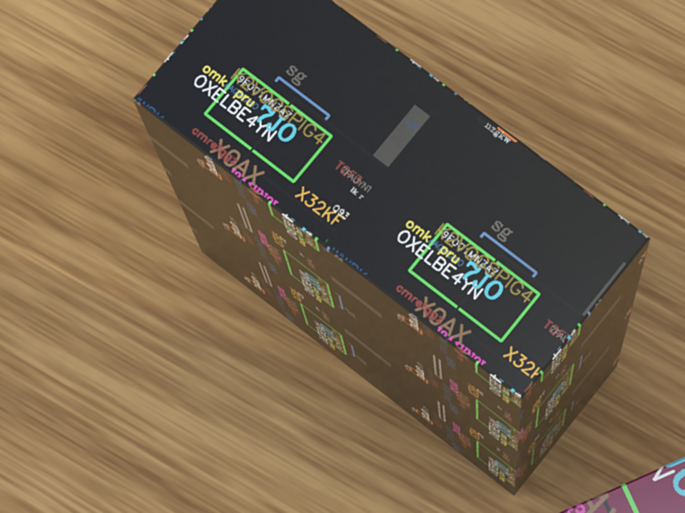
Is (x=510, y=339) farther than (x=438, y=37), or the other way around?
(x=438, y=37)

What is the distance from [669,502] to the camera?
84.5 cm

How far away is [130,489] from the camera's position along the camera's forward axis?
3.112 feet

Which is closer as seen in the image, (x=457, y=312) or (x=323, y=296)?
(x=457, y=312)

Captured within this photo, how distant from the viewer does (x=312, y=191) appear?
766 mm

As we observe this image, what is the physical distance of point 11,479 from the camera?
0.952 metres

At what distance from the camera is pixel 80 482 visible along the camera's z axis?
95.0 centimetres

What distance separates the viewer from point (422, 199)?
30.06 inches

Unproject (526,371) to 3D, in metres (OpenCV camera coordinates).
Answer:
(0.054, 0.034, 0.749)

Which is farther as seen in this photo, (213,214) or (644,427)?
(644,427)

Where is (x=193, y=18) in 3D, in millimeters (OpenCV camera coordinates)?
(-59, -94, 992)

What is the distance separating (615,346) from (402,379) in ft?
0.251

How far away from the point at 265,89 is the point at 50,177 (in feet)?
0.737

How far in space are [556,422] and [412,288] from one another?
0.494ft

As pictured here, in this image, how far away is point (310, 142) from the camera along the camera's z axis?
2.525 ft

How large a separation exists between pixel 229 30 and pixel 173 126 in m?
0.035

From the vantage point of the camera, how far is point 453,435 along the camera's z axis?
91.5cm
